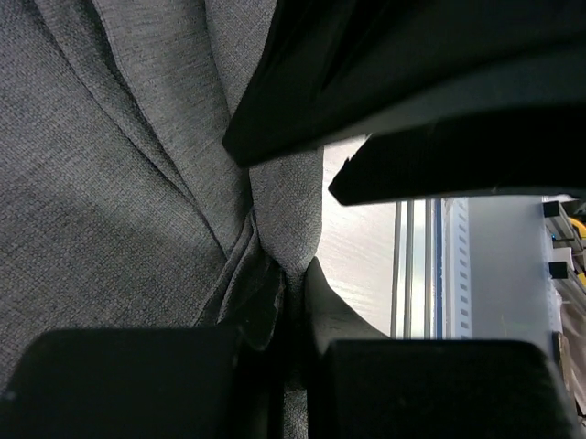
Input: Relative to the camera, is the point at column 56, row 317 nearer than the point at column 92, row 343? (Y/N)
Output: N
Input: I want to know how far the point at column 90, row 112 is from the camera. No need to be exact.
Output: about 11 cm
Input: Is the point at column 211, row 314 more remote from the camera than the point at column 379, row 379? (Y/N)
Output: Y
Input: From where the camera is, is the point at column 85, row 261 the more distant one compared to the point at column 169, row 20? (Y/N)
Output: N
